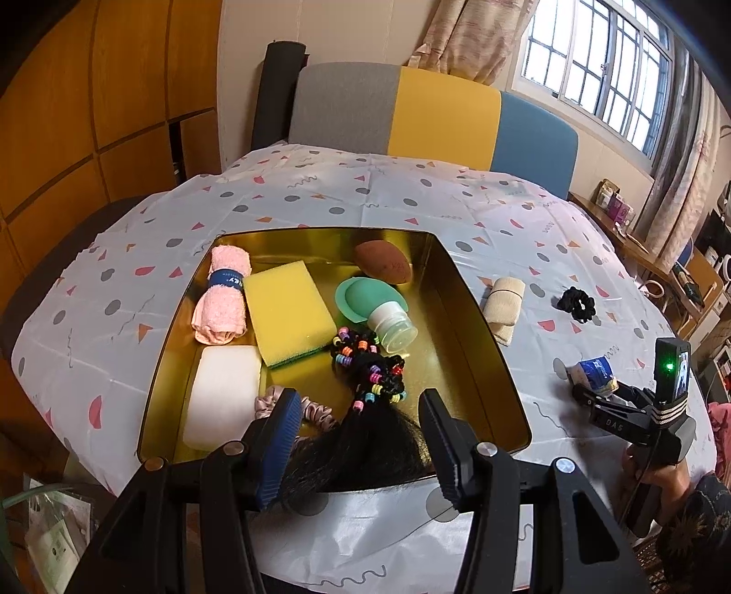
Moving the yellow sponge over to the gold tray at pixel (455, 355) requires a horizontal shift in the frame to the right.
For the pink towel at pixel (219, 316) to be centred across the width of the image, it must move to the right.
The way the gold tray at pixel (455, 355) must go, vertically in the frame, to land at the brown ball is up.
